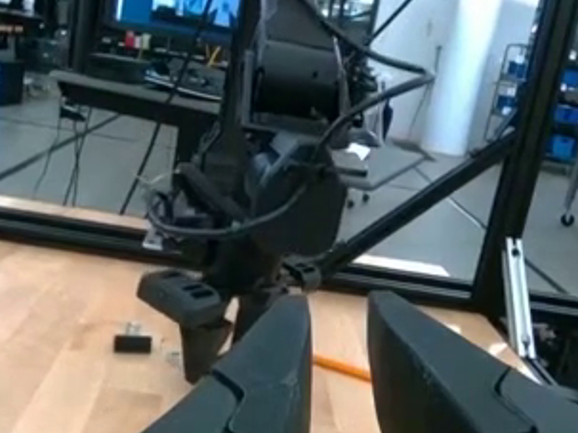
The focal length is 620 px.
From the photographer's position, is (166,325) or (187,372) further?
(166,325)

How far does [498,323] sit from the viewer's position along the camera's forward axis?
0.782m

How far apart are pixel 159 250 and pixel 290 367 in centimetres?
70.3

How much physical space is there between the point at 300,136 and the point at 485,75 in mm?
4951

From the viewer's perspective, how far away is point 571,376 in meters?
0.817

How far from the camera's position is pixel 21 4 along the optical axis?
16.801 ft

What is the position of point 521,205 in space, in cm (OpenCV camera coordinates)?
(28.7, -1.4, 77.0)

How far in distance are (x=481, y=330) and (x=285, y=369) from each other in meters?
0.728

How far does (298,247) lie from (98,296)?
323 millimetres

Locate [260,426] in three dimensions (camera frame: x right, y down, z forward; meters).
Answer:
(-0.003, 0.021, 0.062)

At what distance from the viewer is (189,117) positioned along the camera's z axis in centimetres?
128.8

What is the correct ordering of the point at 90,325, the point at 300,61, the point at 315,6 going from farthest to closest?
the point at 90,325, the point at 315,6, the point at 300,61

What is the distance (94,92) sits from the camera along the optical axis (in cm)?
135.1

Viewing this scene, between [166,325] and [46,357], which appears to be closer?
[46,357]

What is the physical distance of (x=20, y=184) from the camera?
348.2cm

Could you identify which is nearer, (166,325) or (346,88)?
(346,88)

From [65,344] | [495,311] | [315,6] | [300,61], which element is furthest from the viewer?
[495,311]

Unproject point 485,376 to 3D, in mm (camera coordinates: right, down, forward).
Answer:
(23, 19, 72)

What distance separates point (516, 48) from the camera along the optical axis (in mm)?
4873

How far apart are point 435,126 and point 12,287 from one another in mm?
4854

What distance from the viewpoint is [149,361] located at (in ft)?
1.771

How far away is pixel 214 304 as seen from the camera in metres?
0.434

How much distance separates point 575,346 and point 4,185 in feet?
10.780
